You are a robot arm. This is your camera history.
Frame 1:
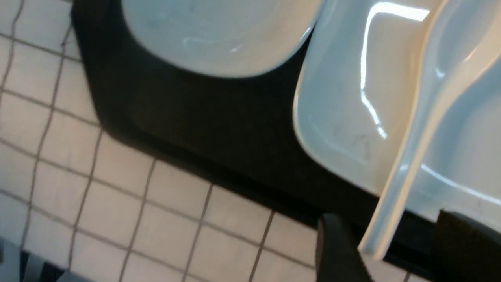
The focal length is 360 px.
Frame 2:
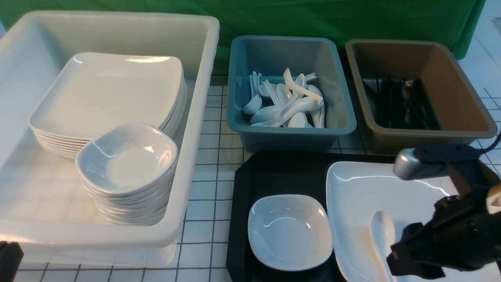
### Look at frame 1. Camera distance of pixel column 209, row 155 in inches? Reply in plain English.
As far as I can tell, pixel column 209, row 155 is 10.1 inches from the camera.

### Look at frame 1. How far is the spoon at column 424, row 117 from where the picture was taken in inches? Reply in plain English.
The distance between the lens and the spoon at column 424, row 117 is 8.6 inches.

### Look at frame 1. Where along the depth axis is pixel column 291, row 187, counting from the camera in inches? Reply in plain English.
In camera coordinates, pixel column 291, row 187 has a depth of 9.6 inches.

